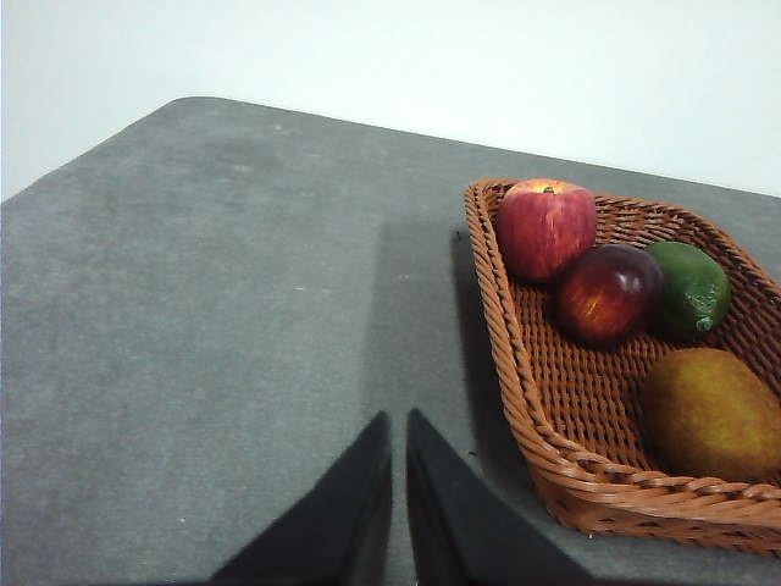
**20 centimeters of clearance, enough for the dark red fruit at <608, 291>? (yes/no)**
Yes

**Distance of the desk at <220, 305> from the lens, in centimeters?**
Around 34.1 centimeters.

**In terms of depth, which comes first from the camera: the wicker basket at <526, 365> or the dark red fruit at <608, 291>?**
The wicker basket is closest.

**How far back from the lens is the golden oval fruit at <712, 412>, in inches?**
The camera is 9.6 inches from the golden oval fruit at <712, 412>.

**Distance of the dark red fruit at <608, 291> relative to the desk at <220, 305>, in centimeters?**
Just about 23.2 centimeters.

